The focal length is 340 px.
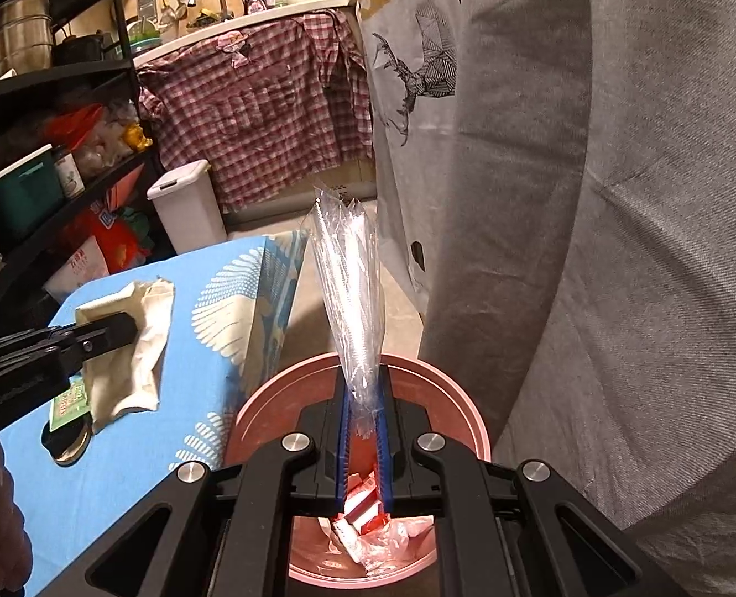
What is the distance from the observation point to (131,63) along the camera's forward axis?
2.515 ft

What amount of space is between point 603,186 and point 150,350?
0.278 meters

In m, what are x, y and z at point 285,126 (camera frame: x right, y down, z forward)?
(-0.290, -0.609, 1.068)

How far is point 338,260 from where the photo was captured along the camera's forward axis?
0.138m

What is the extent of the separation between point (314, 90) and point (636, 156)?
113.5cm

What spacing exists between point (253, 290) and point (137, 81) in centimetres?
109.0

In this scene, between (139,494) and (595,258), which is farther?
(139,494)

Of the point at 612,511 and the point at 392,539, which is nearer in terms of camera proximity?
the point at 612,511

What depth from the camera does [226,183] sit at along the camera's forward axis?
3.744 feet

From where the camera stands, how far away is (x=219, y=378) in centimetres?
31.8

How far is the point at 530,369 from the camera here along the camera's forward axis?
0.991ft

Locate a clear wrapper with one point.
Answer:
[348,297]

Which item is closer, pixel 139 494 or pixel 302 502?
pixel 302 502

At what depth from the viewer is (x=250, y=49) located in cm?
87.2

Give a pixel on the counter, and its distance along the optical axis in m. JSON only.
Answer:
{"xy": [151, 463], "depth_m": 0.241}

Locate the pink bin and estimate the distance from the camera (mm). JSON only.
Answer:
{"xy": [455, 403], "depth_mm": 319}

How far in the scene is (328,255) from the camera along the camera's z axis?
14.0 cm

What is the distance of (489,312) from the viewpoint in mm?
309

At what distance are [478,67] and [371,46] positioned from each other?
312mm

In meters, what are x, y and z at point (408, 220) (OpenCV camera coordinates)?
(0.074, -0.140, 0.596)
